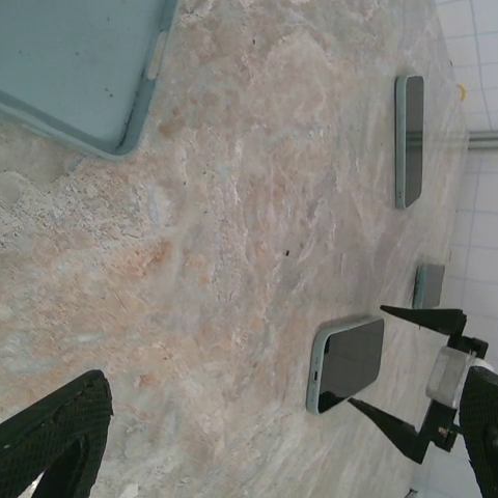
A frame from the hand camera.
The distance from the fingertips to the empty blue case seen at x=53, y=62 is fourteen centimetres.
